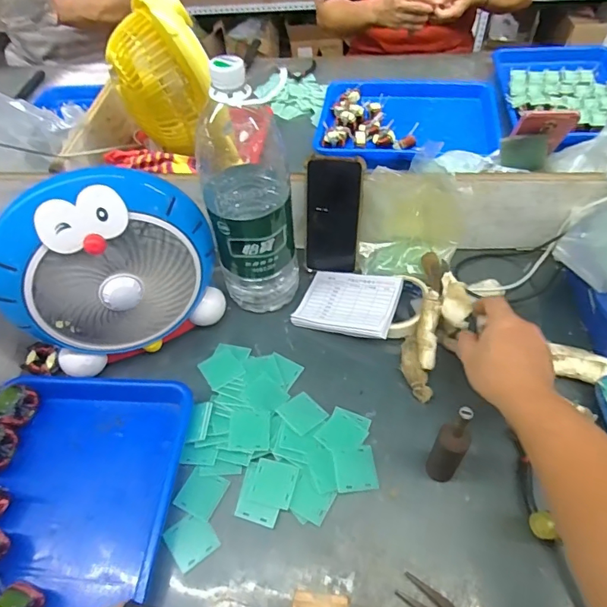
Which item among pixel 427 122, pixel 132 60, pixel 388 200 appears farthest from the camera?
pixel 427 122

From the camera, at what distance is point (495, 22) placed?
2145 mm

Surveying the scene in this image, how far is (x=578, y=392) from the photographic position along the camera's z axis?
0.544 meters

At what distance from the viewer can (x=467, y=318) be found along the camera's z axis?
561mm

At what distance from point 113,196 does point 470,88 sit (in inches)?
31.62

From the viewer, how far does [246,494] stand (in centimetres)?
49.6

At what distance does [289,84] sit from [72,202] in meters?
0.713

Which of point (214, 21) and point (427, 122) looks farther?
point (214, 21)

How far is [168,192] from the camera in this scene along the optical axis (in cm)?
51.1

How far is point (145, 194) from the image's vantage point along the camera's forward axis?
0.497 m

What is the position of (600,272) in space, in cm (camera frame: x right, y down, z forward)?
(35.0, -3.6, 54.5)

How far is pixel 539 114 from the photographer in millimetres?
660

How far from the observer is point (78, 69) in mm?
1249

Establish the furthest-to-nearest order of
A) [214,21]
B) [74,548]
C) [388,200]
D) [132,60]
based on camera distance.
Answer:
[214,21], [132,60], [388,200], [74,548]

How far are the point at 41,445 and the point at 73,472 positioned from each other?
59mm

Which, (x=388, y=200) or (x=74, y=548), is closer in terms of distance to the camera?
(x=74, y=548)

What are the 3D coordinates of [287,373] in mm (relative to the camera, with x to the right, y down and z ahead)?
(-20, 90, 588)

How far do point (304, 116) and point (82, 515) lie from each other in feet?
2.643

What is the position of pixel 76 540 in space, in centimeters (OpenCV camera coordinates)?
(-23.5, 24.6, 48.0)

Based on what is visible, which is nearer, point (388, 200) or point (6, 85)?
point (388, 200)

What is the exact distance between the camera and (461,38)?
1.261m

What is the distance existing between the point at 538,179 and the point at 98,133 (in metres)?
0.689

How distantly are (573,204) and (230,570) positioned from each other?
23.89 inches
